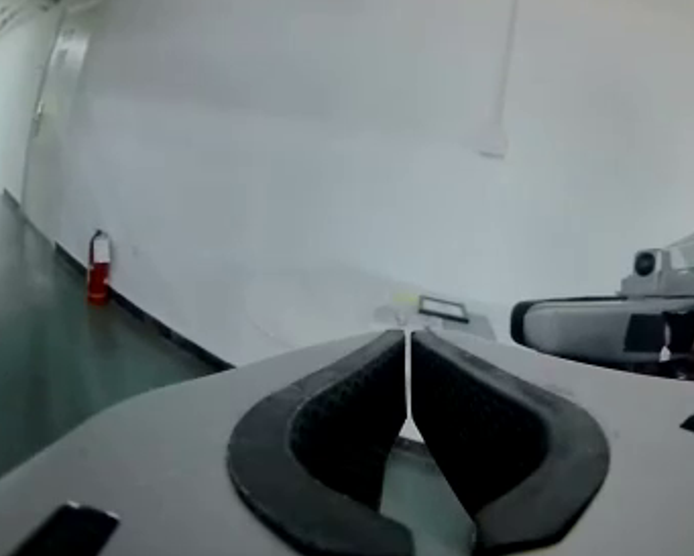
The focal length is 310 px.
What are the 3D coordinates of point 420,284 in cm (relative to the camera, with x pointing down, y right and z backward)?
(2.8, 26.5, -112.4)

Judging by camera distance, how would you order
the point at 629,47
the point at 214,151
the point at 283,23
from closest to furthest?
1. the point at 629,47
2. the point at 283,23
3. the point at 214,151

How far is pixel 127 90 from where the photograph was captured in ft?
4.932

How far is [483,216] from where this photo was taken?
986 mm

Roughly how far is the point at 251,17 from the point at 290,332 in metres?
1.428

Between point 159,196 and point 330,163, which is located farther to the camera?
point 159,196

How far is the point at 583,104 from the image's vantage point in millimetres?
755

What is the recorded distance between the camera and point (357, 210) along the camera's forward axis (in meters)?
1.142

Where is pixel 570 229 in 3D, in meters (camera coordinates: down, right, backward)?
(-0.129, 0.767, -0.889)

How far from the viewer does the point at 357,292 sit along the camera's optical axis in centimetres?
99.7

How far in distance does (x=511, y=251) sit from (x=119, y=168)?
2.139 meters

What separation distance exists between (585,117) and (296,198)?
115.2cm

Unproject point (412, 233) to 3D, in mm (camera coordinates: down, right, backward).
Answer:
(-156, 233, -1089)

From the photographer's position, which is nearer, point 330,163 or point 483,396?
point 483,396

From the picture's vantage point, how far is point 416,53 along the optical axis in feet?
2.994

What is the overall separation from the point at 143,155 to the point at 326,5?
128.2cm

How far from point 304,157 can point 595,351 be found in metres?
1.199

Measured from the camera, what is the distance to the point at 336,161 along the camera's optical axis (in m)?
1.124

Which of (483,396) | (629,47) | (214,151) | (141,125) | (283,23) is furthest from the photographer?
(141,125)

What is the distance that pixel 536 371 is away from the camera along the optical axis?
0.081m

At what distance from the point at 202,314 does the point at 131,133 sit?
1126mm

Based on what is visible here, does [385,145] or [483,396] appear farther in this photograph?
[385,145]

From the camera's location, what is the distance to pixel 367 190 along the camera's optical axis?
3.637ft
